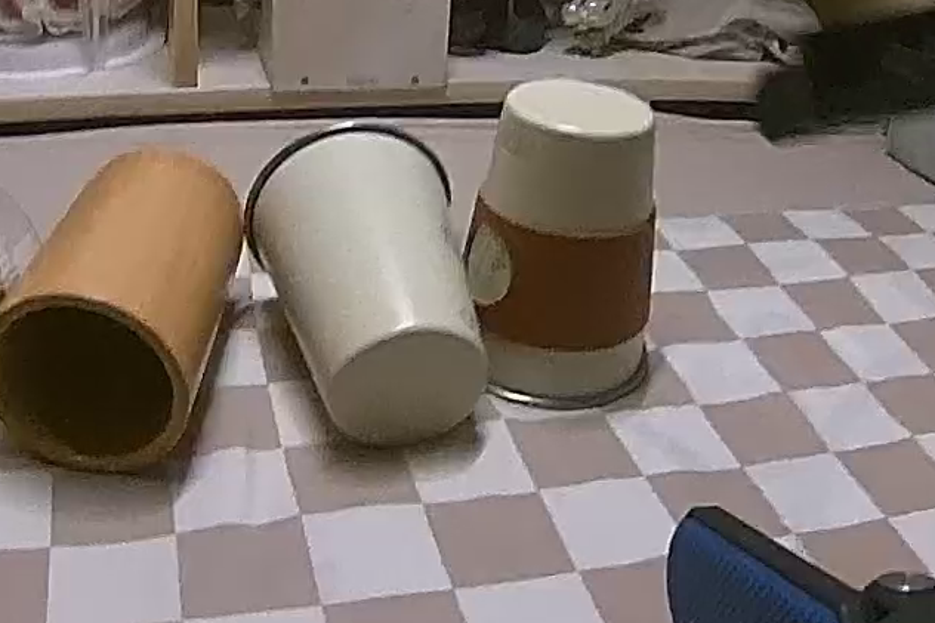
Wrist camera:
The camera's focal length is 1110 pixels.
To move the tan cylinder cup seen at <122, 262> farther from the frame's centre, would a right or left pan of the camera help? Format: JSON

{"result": "right"}

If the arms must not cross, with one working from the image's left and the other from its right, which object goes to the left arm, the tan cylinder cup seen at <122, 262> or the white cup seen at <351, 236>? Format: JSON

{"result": "the tan cylinder cup"}

